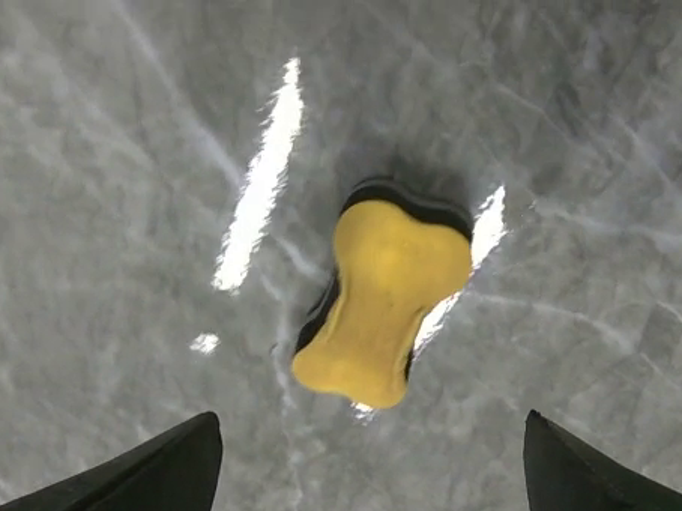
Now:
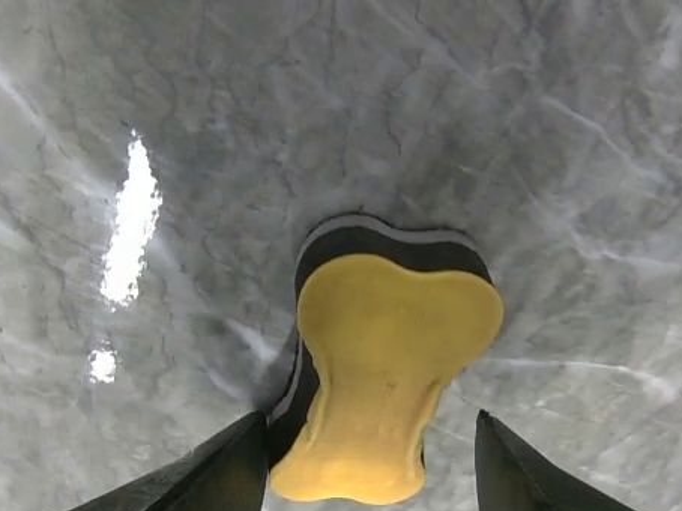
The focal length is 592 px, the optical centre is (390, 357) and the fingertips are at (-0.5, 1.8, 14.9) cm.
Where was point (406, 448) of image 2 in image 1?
[394, 360]
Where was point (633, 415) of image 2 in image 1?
[596, 363]
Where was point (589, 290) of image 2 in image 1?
[547, 242]
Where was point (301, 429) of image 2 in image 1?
[321, 327]
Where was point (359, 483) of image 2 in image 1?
[356, 383]
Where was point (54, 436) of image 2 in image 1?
[151, 315]
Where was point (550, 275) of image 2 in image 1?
[514, 226]
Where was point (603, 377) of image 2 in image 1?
[565, 323]
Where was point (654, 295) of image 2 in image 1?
[600, 252]
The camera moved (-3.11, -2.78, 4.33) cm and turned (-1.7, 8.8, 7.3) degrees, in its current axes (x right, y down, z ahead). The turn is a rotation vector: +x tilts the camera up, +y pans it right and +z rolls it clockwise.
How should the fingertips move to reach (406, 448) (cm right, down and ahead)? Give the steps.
In image 1: (394, 360)
Lens distortion: small
Corrected for the turn = (394, 360) rotated by (1.7, -8.8, -7.3) degrees = (302, 348)
Shift in x = 302 − 406 = -104 px
Pixels from centre = 302 − 390 = -88 px
Depth = (focal length × move right − pixels from centre × move ahead) / shift = (592 × (-3.11) − (-88) × 4.33) / (-104) = (-1841.12 − (-381.04)) / (-104) = -1460.08 / (-104) = 14.0 cm
Right of the camera = (x − centre x) × depth / focal length = (406 − 390) × 14.0 / 592 = 0.4 cm
Down from the camera = (y − centre y) × depth / focal length = (448 − 357) × 14.0 / 592 = 2.2 cm
From the fingertips = (right, down, depth) − fingertips = (0.4, 2.2, 14.0) − (-0.5, 1.8, 14.9) = (0.9, 0.4, -0.9) cm
Between the fingers? yes
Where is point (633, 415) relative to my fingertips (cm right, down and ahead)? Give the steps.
In image 1: (596, 363)
Lens distortion: small
Corrected for the turn = (596, 363) rotated by (1.7, -8.8, -7.3) degrees = (497, 326)
Shift in x = 497 − 633 = -136 px
Pixels from centre = 497 − 390 = 107 px
Depth = (focal length × move right − pixels from centre × move ahead) / shift = (592 × (-3.11) − 107 × 4.33) / (-136) = (-1841.12 − 463.31) / (-136) = -2304.43 / (-136) = 16.9 cm
Right of the camera = (x − centre x) × depth / focal length = (633 − 390) × 16.9 / 592 = 6.9 cm
Down from the camera = (y − centre y) × depth / focal length = (415 − 357) × 16.9 / 592 = 1.7 cm
From the fingertips = (right, down, depth) − fingertips = (6.9, 1.7, 16.9) − (-0.5, 1.8, 14.9) = (7.4, -0.1, 2.0) cm
Between the fingers? no
